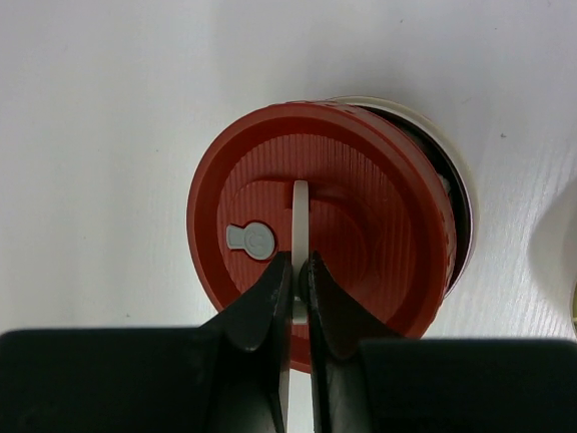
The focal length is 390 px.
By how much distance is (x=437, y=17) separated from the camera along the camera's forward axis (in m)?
0.195

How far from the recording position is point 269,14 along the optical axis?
22.3cm

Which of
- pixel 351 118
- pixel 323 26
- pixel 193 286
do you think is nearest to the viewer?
pixel 351 118

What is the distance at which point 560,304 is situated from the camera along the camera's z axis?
0.677 feet

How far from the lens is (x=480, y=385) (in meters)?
0.031

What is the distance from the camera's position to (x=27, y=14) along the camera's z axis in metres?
0.279

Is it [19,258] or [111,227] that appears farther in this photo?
[19,258]

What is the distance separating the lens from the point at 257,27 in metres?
0.227

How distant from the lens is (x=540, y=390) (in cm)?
3.1

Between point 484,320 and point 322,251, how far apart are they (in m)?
0.128

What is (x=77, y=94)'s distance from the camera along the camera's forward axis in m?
0.281

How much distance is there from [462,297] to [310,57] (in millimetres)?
163

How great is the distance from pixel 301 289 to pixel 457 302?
156 mm

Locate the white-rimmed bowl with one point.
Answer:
(458, 182)

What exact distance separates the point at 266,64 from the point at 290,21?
1.07 inches

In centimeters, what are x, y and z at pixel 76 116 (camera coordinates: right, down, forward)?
(-15.5, -7.3, 28.5)

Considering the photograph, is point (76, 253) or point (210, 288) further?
point (76, 253)

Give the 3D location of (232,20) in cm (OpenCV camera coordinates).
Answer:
(-3.3, -11.7, 23.1)
